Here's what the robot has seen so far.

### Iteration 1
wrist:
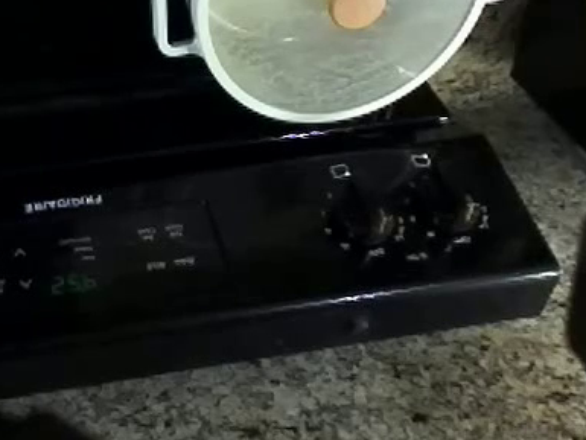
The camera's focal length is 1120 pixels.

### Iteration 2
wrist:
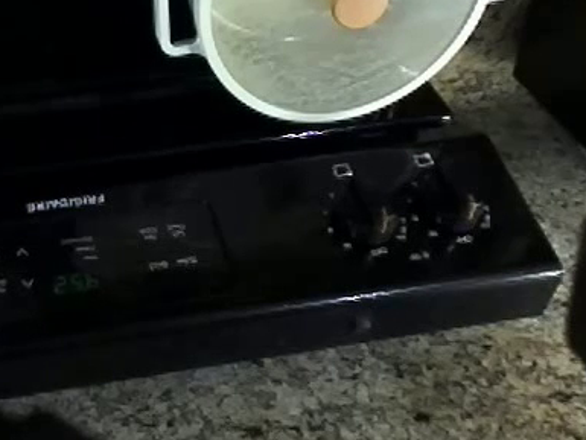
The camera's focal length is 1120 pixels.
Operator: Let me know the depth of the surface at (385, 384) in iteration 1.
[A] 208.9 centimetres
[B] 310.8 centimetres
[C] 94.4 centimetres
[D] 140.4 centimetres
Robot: C
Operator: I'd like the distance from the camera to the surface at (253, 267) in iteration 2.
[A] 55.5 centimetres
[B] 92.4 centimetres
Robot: B

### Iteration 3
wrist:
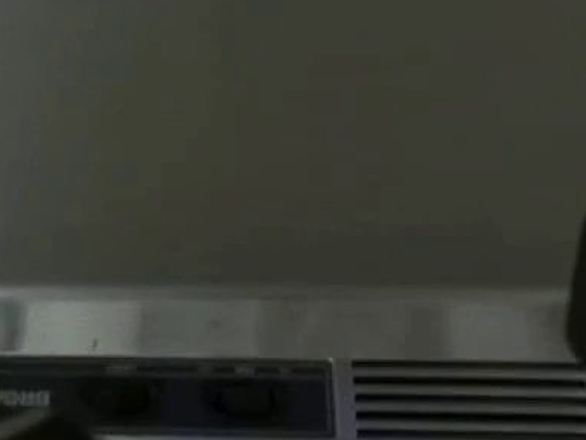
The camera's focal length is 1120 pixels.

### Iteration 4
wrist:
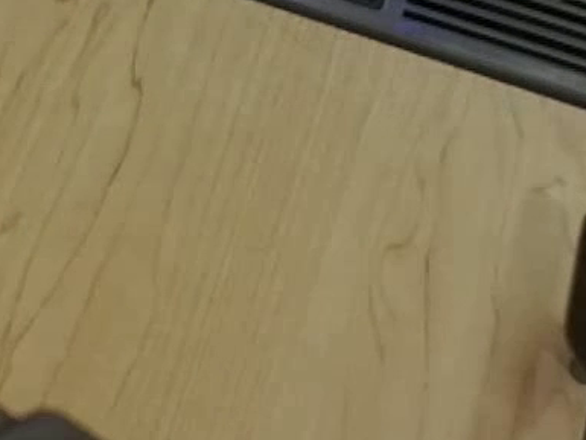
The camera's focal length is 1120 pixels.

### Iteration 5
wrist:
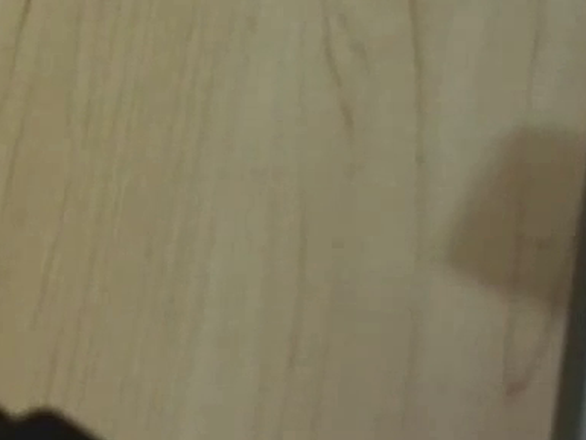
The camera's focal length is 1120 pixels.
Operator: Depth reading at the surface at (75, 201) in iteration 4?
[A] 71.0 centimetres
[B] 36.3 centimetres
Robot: B
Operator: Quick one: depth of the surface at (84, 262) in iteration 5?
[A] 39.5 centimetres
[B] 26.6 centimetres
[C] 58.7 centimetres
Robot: B
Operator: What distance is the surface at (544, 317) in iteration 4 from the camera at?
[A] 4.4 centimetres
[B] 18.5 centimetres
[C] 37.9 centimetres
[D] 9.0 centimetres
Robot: C
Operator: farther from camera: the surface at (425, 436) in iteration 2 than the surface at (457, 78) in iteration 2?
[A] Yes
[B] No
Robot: B
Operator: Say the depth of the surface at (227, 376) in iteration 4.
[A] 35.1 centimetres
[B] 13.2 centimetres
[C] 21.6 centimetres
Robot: A
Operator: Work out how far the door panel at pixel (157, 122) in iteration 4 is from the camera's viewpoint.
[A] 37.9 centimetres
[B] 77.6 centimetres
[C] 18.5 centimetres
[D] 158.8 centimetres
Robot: A
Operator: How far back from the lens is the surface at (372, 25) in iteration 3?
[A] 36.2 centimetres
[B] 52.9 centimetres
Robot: A
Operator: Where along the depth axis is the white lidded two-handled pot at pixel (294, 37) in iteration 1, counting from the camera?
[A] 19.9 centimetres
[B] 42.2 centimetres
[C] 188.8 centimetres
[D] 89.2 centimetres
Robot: D
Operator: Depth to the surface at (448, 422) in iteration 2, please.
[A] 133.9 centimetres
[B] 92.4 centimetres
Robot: B
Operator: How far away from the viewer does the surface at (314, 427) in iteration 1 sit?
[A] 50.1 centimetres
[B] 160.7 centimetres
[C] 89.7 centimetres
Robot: C
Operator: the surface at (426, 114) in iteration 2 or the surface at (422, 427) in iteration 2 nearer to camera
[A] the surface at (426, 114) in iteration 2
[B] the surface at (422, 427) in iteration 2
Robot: B
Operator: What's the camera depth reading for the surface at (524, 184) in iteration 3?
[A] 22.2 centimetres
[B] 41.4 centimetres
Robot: B
